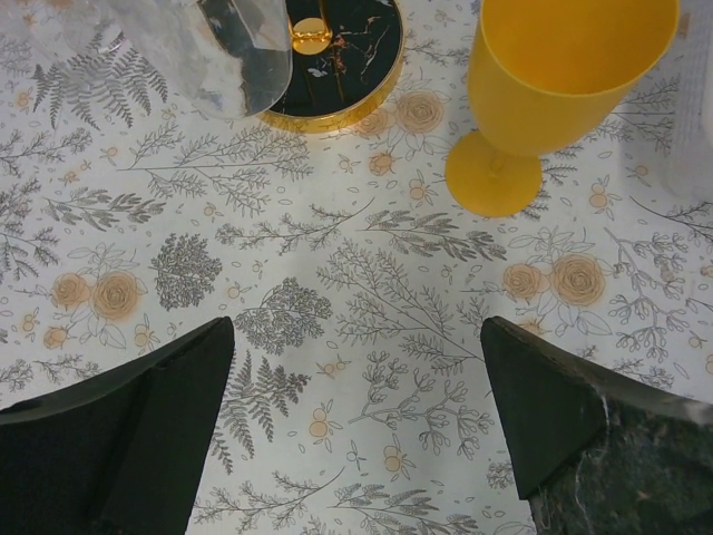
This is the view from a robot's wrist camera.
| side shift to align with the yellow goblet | 106 millimeters right |
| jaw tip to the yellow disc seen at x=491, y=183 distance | 235 millimeters |
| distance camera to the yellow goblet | 237 millimeters |
